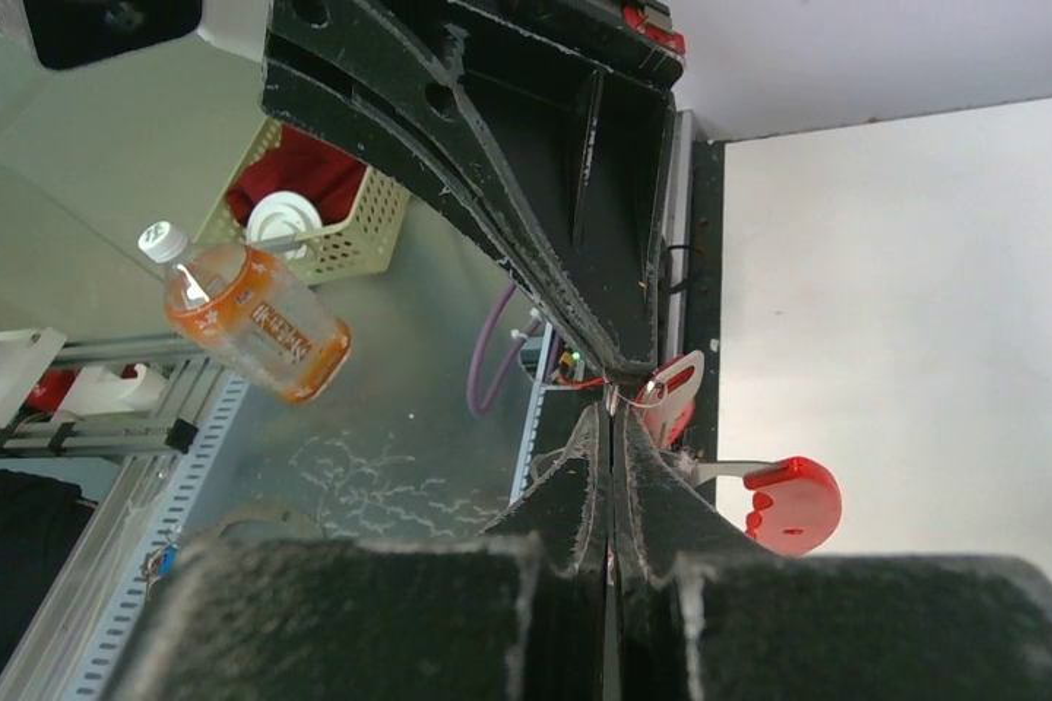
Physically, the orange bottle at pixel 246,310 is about 197 millimetres in length.
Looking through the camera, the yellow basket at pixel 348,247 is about 672 millimetres away.
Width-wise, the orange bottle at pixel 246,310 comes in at 97 millimetres.
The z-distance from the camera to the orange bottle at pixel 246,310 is 532 millimetres.
